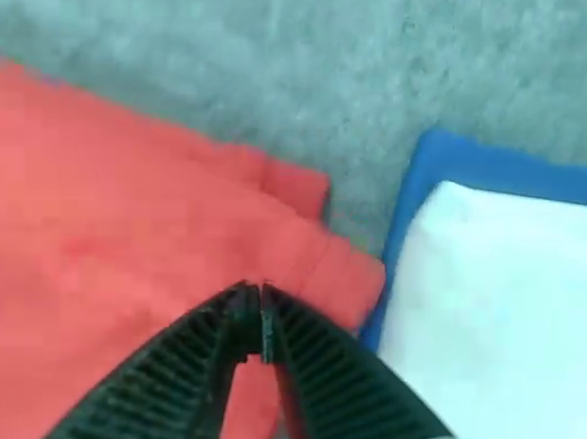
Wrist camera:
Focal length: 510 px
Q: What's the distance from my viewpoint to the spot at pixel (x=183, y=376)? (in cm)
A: 9.7
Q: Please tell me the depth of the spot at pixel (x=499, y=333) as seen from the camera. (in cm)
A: 12.9
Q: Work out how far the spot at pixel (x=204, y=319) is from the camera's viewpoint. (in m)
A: 0.115
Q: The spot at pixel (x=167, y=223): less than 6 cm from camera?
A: no
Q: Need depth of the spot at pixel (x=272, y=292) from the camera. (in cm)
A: 12.7
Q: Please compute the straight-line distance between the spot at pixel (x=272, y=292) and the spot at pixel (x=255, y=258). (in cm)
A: 1.3
